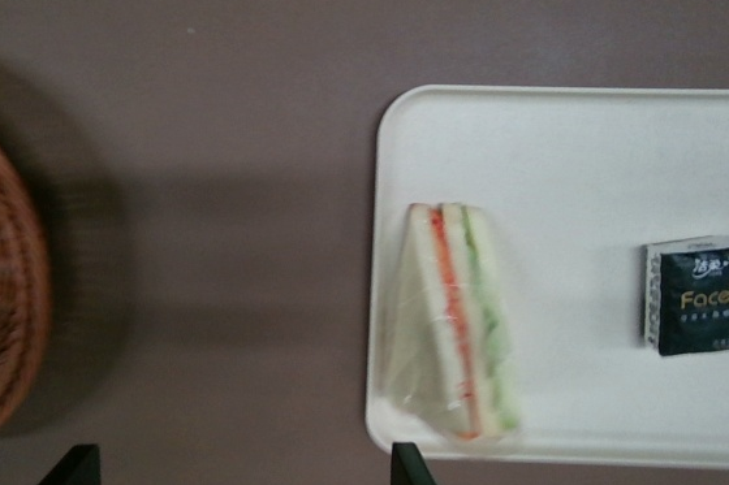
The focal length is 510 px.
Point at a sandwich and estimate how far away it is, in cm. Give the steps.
Location: (457, 319)
Edges: (445, 205), (452, 437)
Apparent size = sqrt((452 - 445)**2 + (437 - 205)**2) = 232 px
Real size ~ 14.8 cm
Distance = focal length * real size / apparent size = 510 * 14.8 / 232 = 32.5 cm
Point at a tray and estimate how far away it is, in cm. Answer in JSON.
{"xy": [574, 148], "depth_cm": 33.3}
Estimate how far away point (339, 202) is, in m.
0.35
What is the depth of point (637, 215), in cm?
34.1
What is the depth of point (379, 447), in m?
0.39
